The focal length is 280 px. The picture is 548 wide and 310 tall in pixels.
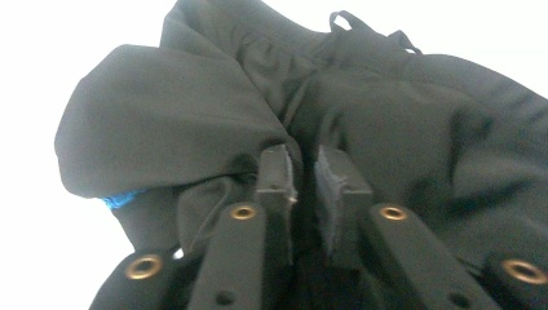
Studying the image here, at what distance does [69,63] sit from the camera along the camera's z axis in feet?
0.716

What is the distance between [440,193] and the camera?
0.114m

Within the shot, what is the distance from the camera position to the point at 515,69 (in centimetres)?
17.7

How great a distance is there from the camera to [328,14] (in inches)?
8.78

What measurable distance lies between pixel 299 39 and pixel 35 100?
0.191 meters

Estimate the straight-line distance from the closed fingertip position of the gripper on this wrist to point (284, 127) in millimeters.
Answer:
38

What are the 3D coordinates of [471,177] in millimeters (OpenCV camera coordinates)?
(82, 9, 116)

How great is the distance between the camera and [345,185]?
0.243ft

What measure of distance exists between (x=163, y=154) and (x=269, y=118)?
0.050 metres

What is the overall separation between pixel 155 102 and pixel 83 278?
0.091 meters

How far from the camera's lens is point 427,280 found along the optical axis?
49mm

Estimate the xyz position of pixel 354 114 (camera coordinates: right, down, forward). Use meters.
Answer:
(0.039, -0.020, 0.134)

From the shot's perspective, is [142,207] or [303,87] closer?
[142,207]

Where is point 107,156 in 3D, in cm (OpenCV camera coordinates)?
(-6.7, 0.1, 11.3)

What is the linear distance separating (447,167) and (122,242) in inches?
6.19

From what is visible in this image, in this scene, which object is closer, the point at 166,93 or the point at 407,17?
the point at 166,93

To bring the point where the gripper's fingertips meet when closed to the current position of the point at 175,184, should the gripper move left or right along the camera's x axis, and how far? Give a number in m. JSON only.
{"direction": "left", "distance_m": 0.046}

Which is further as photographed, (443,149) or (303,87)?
(303,87)

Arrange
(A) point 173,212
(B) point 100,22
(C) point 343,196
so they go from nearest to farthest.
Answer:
(C) point 343,196
(A) point 173,212
(B) point 100,22

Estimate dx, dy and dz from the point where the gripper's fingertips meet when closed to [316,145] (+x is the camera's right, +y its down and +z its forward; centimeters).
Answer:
(1.0, -1.3, 1.5)

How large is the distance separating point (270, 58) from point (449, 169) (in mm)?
113

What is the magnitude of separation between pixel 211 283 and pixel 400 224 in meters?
0.043

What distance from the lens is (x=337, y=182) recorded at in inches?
3.00

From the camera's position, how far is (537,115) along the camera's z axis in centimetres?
13.5

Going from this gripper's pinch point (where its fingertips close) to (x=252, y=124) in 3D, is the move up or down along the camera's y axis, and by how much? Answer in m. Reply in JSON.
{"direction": "up", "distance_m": 0.021}

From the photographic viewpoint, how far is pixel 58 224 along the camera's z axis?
0.148m

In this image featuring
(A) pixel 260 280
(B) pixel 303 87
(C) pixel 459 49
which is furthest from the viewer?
(C) pixel 459 49
